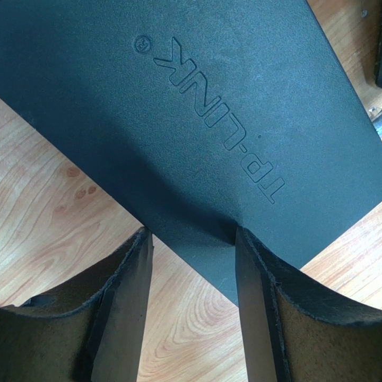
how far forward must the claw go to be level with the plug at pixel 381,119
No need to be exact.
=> 4 centimeters along the approach axis.
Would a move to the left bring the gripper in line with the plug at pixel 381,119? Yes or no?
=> no
